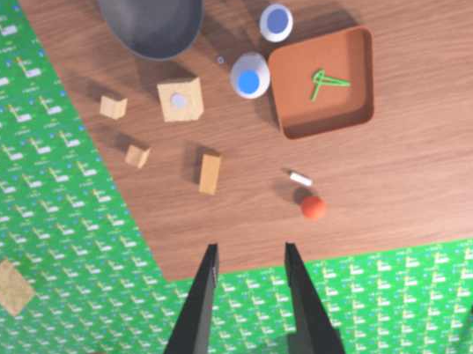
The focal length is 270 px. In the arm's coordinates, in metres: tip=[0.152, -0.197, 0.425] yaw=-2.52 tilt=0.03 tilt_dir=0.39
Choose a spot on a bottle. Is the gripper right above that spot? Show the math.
Bottle: at (249, 77)
Going straight down, the gripper lands at: (256, 90)
Gap right in the image ≈ -0.008 m
Gap up in the image ≈ 0.047 m
Image right, in the arm's axes = (cos(yaw), sin(yaw)) = (cos(-2.52), sin(-2.52)) = (-0.813, -0.582)
Image up, in the arm's axes = (-sin(yaw), cos(yaw)) = (0.582, -0.813)
Move = gap right × image right + gap up × image up = -0.008 × (-0.813, -0.582) + 0.047 × (0.582, -0.813) = (0.034, -0.034) m
Goal = tip + move = (0.152, -0.197) + (0.034, -0.034) = (0.186, -0.231) m
Distance to move = √(0.034² + (-0.034)²) = 0.048 m
Lined up (within 0.02 m)? 0.048 ≥ 0.02, so no
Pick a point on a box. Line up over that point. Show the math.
Box: at (187, 92)
Going straight down, the gripper lands at: (256, 90)
Gap right in the image ≈ -0.125 m
Gap up in the image ≈ 0.009 m
Image right, in the arm's axes = (cos(yaw), sin(yaw)) = (cos(-2.52), sin(-2.52)) = (-0.813, -0.582)
Image up, in the arm's axes = (-sin(yaw), cos(yaw)) = (0.582, -0.813)
Move = gap right × image right + gap up × image up = -0.125 × (-0.813, -0.582) + 0.009 × (0.582, -0.813) = (0.107, 0.065) m
Goal = tip + move = (0.152, -0.197) + (0.107, 0.065) = (0.259, -0.132) m
Distance to move = √(0.107² + 0.065²) = 0.125 m
Already lined up (within 0.02 m)? 0.125 ≥ 0.02, so no
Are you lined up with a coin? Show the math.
Coin: at (178, 100)
Going straight down, the gripper lands at: (256, 90)
Gap right in the image ≈ -0.141 m
Gap up in the image ≈ -0.003 m
Image right, in the arm's axes = (cos(yaw), sin(yaw)) = (cos(-2.52), sin(-2.52)) = (-0.813, -0.582)
Image up, in the arm's axes = (-sin(yaw), cos(yaw)) = (0.582, -0.813)
Move = gap right × image right + gap up × image up = -0.141 × (-0.813, -0.582) + (-0.003) × (0.582, -0.813) = (0.113, 0.085) m
Goal = tip + move = (0.152, -0.197) + (0.113, 0.085) = (0.265, -0.112) m
Distance to move = √(0.113² + 0.085²) = 0.141 m
Lined up (within 0.02 m)? 0.141 ≥ 0.02, so no
